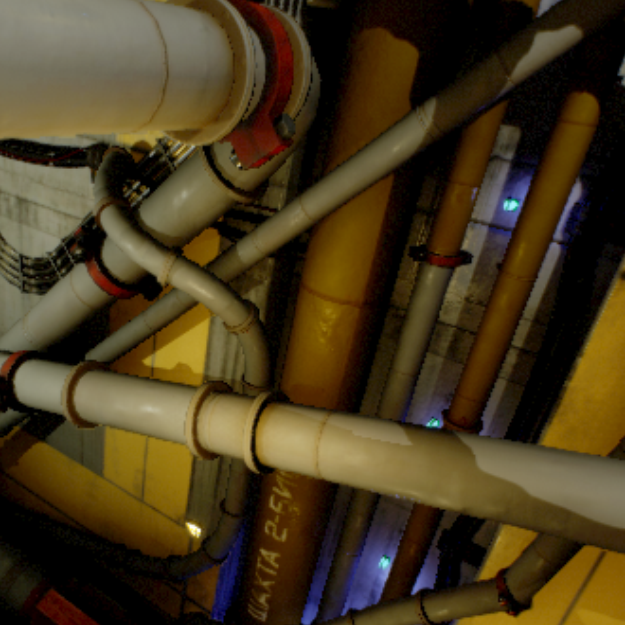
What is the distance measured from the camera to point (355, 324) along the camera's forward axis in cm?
492

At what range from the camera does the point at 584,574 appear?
4.78 meters

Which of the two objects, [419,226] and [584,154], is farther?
[419,226]

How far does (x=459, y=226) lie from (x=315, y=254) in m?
1.04

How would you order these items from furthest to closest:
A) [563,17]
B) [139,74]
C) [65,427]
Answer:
[65,427] > [563,17] > [139,74]

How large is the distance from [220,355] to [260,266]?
40.4 inches

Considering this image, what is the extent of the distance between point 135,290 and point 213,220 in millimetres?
1103

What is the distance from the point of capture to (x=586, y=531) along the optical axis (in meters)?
3.43

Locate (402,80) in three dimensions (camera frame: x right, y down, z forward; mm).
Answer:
(526, -1469, 4290)

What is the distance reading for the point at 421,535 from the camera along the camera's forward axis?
537 cm

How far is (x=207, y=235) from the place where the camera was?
18.2ft

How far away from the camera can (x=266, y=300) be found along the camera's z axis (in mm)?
5440

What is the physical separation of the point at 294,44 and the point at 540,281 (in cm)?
264

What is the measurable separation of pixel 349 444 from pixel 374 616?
7.40ft

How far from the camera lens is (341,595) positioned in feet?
19.7

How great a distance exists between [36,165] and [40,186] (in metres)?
0.21

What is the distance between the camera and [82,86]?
207 centimetres

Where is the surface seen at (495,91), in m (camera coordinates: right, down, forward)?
(1.01, -1.25, 3.93)

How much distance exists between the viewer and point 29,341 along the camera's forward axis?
602 centimetres

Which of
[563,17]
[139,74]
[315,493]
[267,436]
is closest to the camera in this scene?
[139,74]

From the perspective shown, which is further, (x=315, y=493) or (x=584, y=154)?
(x=315, y=493)

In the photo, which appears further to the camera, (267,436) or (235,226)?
(235,226)

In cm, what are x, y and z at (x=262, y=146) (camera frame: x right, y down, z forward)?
(-28, -82, 317)
